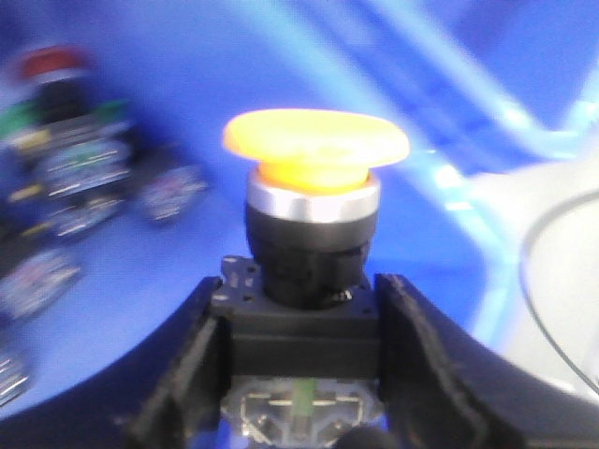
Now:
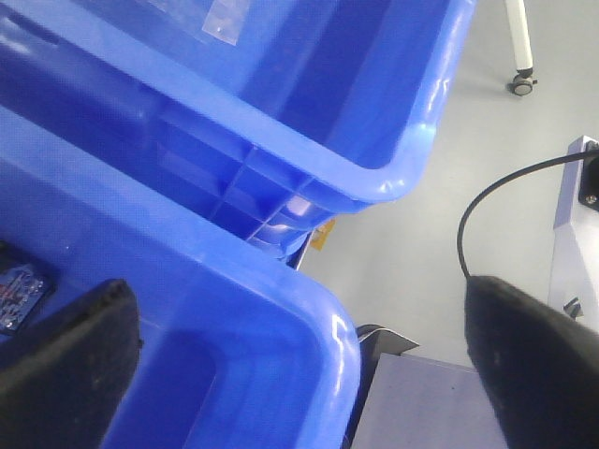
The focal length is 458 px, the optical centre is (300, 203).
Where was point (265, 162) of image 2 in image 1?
[443, 105]
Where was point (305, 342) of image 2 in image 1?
[470, 261]
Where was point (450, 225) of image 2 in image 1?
hidden
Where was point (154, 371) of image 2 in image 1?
hidden
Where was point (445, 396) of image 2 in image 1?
hidden
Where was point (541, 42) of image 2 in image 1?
out of view
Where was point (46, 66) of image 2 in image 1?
out of view
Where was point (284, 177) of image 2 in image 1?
[454, 123]
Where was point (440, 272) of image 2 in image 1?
hidden
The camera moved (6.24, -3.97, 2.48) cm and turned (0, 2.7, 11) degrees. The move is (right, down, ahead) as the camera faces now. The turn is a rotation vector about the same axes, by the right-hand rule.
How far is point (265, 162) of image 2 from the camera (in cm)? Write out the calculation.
In image 1: (443, 105)
Lens distortion: small
Corrected for the turn = (443, 105) rotated by (0, -2.7, -11) degrees = (399, 83)
Shift in x = 399 - 265 = 134 px
Pixels from centre = 399 - 300 = 99 px
Depth = (focal length * move right - pixels from centre * move ahead) / shift = (458 * 6.24 - 99 * 2.48) / 134 = (2857.92 - 245.52) / 134 = 2612.4 / 134 = 19.5 cm
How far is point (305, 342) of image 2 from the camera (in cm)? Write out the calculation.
In image 1: (470, 261)
Lens distortion: small
Corrected for the turn = (470, 261) rotated by (0, -2.7, -11) degrees = (454, 229)
Shift in x = 454 - 305 = 149 px
Pixels from centre = 454 - 300 = 154 px
Depth = (focal length * move right - pixels from centre * move ahead) / shift = (458 * 6.24 - 154 * 2.48) / 149 = (2857.92 - 381.92) / 149 = 2476 / 149 = 16.6 cm
